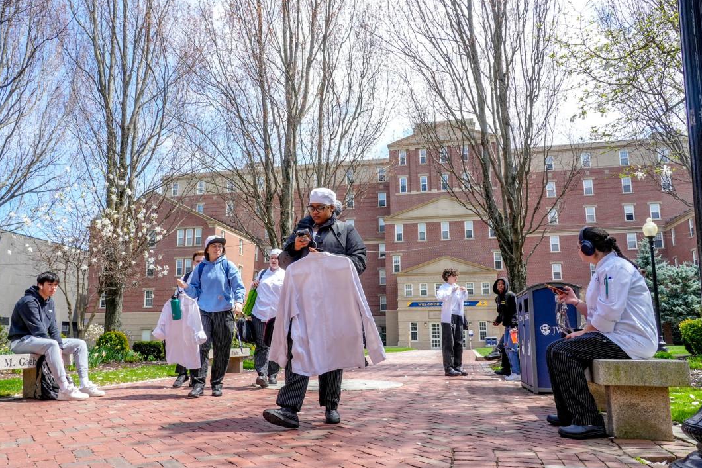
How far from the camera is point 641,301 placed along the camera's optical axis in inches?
171

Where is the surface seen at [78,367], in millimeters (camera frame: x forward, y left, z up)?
(7185, 3682, -1798)

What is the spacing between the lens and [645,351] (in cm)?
425

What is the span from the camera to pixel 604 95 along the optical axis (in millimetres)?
12323

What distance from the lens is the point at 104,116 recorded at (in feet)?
59.7

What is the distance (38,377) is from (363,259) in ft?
15.3

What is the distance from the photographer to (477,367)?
582 inches

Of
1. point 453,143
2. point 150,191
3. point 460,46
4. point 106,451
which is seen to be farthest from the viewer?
point 150,191

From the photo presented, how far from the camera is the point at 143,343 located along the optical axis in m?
17.3

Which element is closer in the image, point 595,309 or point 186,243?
point 595,309

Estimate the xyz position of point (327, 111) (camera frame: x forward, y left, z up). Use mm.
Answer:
(14994, 655, 3381)

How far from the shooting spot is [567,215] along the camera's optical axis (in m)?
55.0

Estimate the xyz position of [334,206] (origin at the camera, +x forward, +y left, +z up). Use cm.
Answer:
(515, 16, 26)

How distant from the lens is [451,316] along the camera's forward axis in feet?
35.3

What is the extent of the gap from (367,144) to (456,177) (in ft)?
11.0

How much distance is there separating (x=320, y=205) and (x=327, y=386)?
1639mm

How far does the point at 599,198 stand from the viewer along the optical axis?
55206mm

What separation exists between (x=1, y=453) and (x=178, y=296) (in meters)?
3.78

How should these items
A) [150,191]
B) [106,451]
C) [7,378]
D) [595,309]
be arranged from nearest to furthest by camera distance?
[106,451] < [595,309] < [7,378] < [150,191]

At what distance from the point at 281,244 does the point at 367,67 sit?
5.54 m

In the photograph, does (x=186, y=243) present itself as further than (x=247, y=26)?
Yes

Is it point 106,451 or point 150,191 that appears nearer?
point 106,451

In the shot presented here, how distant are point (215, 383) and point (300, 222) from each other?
320 cm
